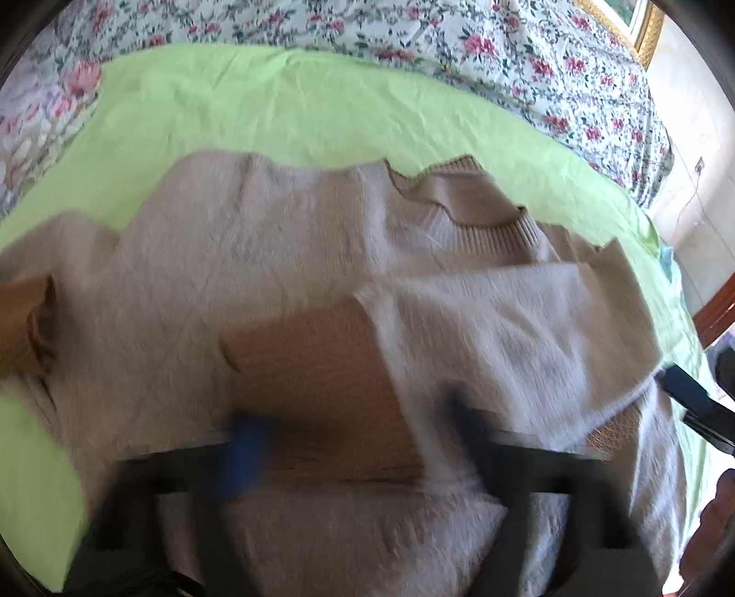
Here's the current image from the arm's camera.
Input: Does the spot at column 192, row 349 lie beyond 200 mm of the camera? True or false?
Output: false
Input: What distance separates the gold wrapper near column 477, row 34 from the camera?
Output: I can't see the gold wrapper here.
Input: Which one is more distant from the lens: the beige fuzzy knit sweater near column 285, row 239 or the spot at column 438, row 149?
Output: The spot at column 438, row 149.
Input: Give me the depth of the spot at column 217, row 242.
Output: Somewhere near 133 mm.
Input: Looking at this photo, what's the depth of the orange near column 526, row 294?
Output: I can't answer that: there isn't an orange in the photo.
